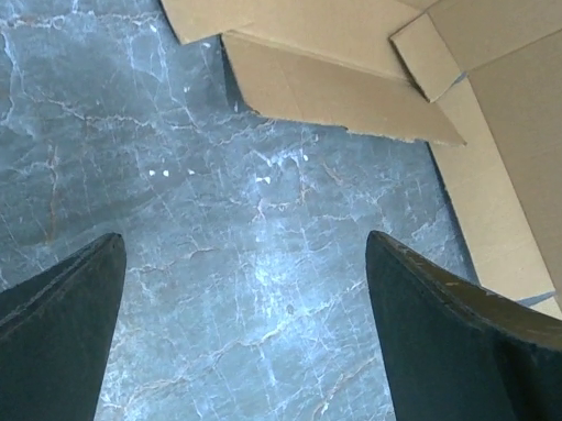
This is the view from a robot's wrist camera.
[request] What is the fingertip distance to the cardboard at (544, 69)? Reply in plain English.
[reply] From the end effector fingertips to the cardboard at (544, 69) it is 27.2 centimetres.
